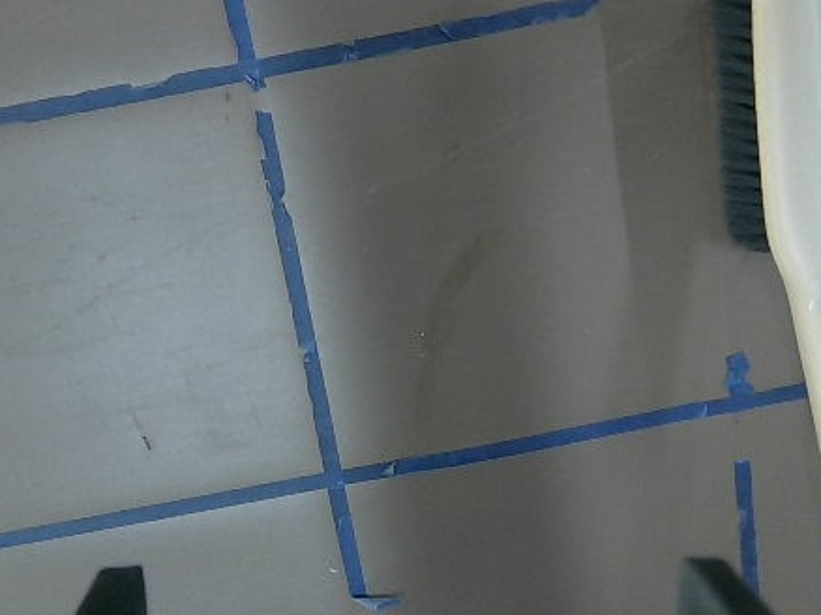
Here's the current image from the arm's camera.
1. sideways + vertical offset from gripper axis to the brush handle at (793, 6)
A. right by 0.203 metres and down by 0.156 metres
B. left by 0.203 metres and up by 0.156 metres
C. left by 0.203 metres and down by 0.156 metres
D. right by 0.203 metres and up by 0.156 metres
D.
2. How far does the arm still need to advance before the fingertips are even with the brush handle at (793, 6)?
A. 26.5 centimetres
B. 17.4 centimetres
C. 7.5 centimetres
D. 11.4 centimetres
A.
